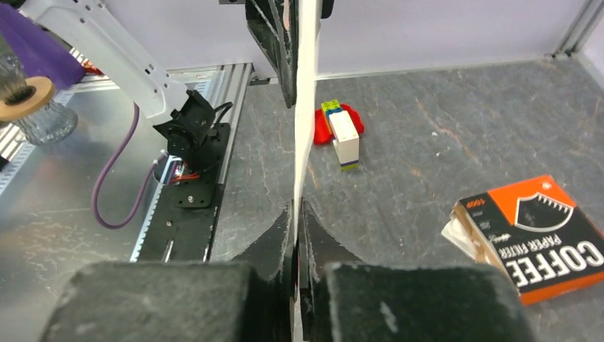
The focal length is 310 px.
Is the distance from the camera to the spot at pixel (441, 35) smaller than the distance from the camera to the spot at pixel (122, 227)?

No

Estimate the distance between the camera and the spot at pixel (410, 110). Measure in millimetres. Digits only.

603

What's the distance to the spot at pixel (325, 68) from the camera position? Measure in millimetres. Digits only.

743

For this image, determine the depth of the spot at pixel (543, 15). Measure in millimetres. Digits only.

635

